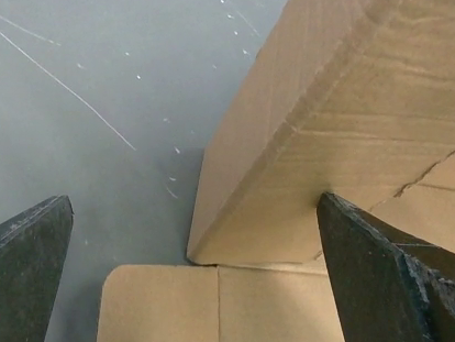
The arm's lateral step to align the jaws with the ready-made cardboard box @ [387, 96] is 4.5 centimetres to the right.
